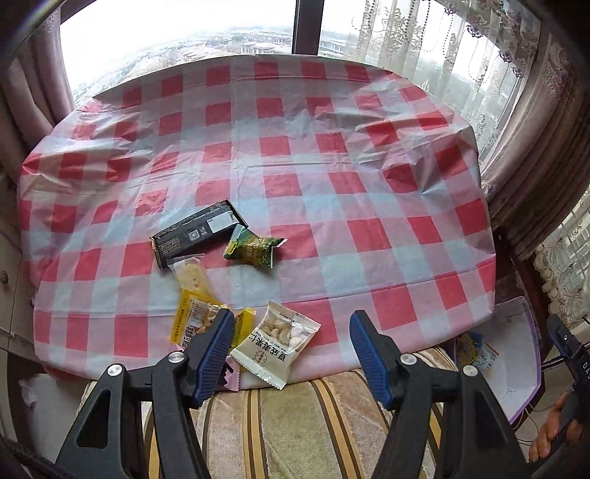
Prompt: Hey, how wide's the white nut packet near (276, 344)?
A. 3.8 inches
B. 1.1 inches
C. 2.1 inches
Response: C

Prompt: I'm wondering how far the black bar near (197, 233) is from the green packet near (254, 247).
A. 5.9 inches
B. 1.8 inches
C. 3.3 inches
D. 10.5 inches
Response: C

